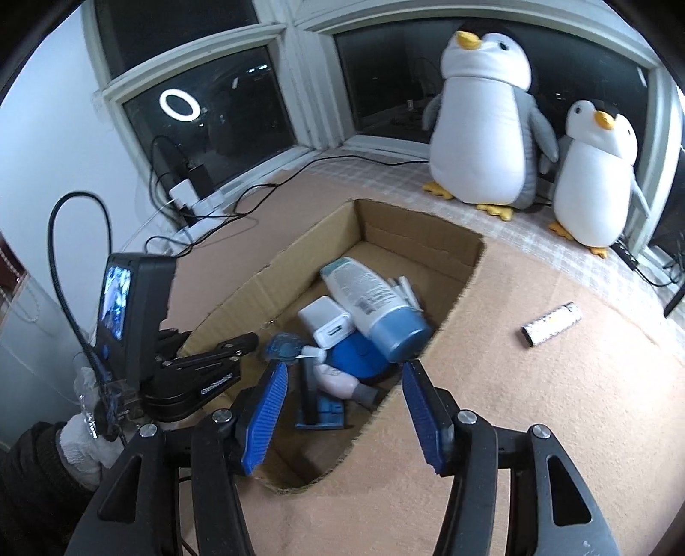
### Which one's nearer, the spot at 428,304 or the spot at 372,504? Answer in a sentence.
Looking at the spot at 428,304 and the spot at 372,504, what sits nearer the lens is the spot at 372,504.

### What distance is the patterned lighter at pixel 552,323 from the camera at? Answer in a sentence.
The z-distance from the camera to the patterned lighter at pixel 552,323 is 20.0 cm.

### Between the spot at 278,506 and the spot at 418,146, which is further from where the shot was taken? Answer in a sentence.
Of the spot at 418,146 and the spot at 278,506, the camera is farther from the spot at 418,146.

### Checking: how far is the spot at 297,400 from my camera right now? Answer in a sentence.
From the lens, the spot at 297,400 is about 21.8 cm away.

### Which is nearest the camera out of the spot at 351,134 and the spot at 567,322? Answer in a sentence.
Of the spot at 567,322 and the spot at 351,134, the one nearer the lens is the spot at 567,322.

